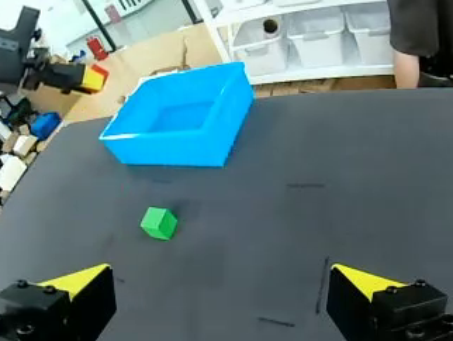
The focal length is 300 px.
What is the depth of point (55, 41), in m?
3.87
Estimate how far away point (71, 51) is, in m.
4.03
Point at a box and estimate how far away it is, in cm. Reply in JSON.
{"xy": [179, 135], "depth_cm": 38.8}
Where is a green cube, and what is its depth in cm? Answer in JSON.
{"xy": [158, 221], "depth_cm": 35.5}
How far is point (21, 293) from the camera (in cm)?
6.3
